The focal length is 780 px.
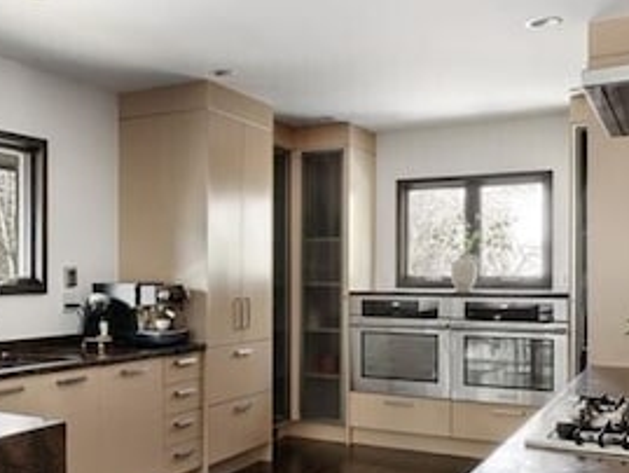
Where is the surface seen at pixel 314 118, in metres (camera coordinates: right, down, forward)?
(-0.03, -0.85, 5.81)

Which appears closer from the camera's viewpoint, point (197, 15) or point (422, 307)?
point (197, 15)

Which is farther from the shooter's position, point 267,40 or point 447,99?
point 447,99

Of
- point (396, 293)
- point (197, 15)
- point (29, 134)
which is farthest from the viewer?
point (396, 293)

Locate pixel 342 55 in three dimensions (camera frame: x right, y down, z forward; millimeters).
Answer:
(114, -917, 4146)

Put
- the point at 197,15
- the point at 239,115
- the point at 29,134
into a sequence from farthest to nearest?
the point at 239,115, the point at 29,134, the point at 197,15

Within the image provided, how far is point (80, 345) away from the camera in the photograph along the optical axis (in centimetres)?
422

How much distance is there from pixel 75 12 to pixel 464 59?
2.10 meters

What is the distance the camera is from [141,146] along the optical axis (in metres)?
4.68

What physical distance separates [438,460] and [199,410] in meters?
1.87

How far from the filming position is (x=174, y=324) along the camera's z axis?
4399 mm

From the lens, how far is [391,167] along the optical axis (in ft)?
21.3

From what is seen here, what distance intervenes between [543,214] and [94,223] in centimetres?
332

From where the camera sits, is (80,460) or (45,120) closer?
(80,460)

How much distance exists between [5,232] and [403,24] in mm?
2209

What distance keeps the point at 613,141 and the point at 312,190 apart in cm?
277

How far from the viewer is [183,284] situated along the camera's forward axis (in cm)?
452

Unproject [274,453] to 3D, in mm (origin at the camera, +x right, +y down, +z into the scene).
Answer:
(-292, 1540, 5483)

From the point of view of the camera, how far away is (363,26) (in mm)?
3704

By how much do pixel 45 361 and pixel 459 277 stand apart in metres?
3.46

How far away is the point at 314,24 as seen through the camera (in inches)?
143

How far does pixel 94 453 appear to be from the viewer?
3551 millimetres

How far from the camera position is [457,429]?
5509mm
